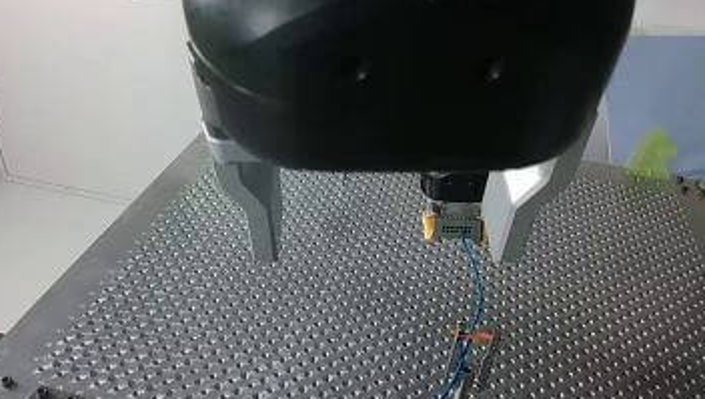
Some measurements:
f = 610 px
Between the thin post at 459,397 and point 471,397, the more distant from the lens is point 471,397.
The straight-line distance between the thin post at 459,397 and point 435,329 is 7.4 in.
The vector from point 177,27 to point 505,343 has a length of 49.9 in.
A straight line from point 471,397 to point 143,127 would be 57.5 in long.
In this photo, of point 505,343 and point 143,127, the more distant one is point 143,127.
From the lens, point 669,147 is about 39.7 in away.
